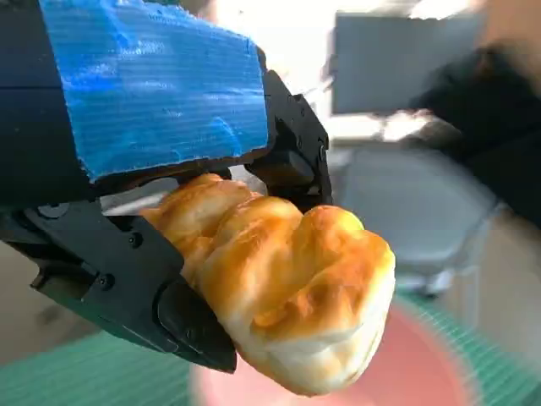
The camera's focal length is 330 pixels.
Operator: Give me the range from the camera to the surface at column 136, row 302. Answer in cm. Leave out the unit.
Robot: 7.9
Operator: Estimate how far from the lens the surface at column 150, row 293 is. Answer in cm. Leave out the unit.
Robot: 8.3
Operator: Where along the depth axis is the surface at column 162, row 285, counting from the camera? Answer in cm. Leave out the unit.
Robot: 8.5
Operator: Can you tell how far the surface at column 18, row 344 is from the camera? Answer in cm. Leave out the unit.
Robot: 119.4
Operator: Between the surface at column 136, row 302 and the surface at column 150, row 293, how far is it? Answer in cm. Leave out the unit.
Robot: 0.4
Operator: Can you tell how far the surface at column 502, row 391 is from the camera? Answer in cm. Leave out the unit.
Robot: 33.7
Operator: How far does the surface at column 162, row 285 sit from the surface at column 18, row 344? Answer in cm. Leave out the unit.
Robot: 150.0
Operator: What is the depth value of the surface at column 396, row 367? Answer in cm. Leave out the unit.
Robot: 27.9
